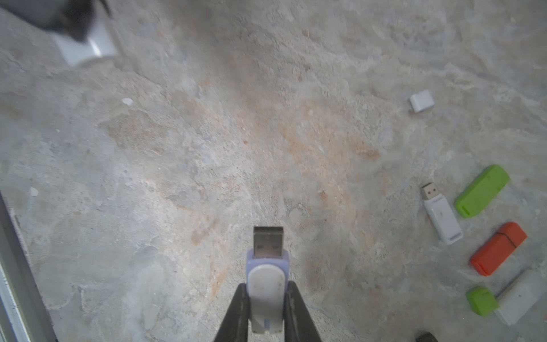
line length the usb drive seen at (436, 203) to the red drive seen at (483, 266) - 6.8cm.
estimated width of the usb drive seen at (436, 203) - 2.1cm.
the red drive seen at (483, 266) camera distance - 17.9cm.
